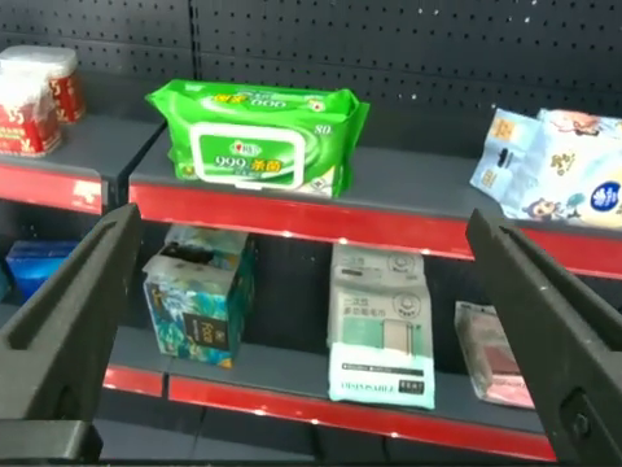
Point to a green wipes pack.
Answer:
(255, 130)

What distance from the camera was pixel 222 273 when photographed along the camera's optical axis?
63.7cm

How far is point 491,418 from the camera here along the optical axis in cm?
72.7

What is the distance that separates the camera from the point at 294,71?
658 mm

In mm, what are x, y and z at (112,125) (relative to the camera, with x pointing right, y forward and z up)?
(-261, 540, 142)

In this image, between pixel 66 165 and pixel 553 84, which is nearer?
pixel 66 165

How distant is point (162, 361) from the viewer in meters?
0.700

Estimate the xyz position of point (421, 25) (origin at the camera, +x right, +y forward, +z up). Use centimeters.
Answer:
(15.4, 61.5, 29.2)

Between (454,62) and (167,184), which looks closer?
(167,184)

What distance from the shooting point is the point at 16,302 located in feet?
2.432

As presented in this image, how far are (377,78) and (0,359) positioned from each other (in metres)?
0.660

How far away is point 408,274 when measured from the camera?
0.807 meters

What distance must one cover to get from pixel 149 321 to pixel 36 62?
1.523 feet

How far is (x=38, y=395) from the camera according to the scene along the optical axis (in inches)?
2.70

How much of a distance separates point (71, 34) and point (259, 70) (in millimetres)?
300

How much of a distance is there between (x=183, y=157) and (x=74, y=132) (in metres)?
0.184

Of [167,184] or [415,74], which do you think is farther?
[415,74]

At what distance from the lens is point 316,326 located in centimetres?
82.1
